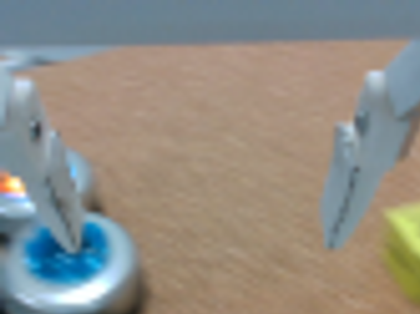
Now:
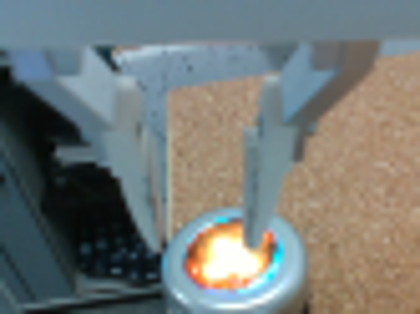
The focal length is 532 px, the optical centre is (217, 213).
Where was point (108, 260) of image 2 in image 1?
out of view
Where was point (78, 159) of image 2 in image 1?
out of view
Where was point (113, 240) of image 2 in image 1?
out of view
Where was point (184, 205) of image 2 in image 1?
out of view
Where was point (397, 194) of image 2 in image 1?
[149, 130]
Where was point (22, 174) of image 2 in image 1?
out of view
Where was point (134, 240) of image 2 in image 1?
out of view
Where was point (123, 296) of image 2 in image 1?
out of view
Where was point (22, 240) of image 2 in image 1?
out of view
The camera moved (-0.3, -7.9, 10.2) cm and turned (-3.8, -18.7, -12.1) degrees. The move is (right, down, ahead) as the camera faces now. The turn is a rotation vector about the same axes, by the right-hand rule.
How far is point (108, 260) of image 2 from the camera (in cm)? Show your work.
Match in image 1: out of view, so can't triangulate
Depth by eye ~ 178.4 cm
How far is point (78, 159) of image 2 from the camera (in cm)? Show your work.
Match in image 1: out of view, so can't triangulate
Depth by eye ~ 157.4 cm
